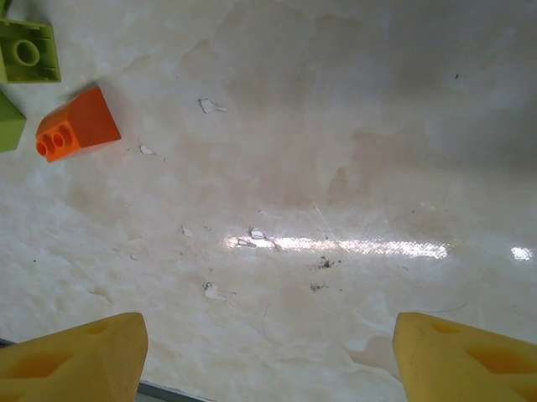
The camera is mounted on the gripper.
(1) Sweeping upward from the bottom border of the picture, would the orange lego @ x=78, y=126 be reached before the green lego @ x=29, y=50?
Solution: yes
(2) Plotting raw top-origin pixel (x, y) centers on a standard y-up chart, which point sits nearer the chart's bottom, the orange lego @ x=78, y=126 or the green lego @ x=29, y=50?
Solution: the green lego
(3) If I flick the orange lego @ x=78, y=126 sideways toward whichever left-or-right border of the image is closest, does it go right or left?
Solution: left
